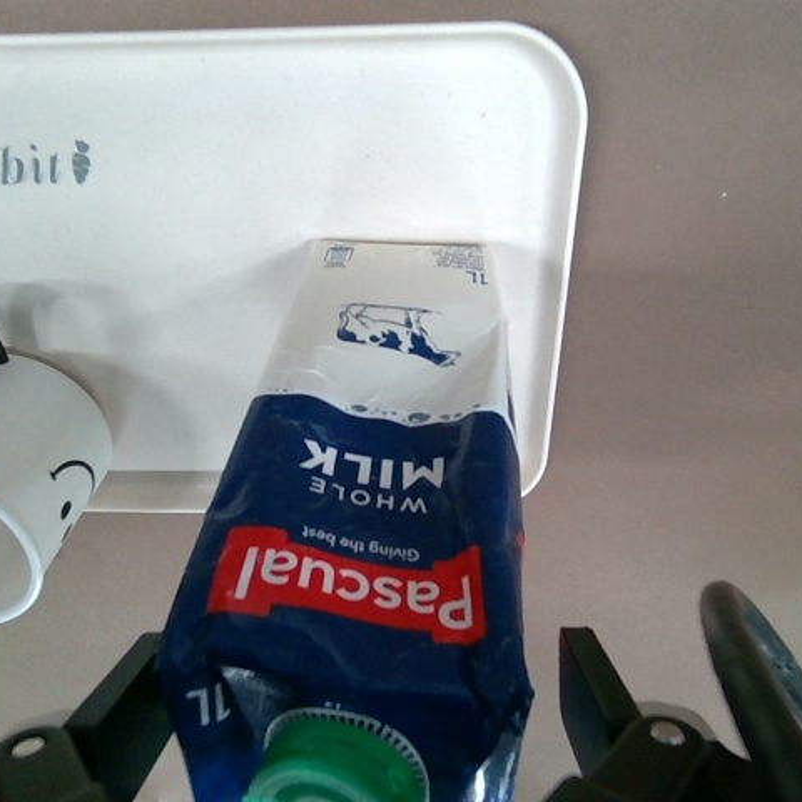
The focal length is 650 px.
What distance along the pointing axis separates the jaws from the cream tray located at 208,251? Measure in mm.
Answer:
125mm.
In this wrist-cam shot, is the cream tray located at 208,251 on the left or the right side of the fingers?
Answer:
Left.
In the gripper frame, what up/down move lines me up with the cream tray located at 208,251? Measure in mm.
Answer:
111mm up.
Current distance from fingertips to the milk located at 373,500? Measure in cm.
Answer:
3.9cm.
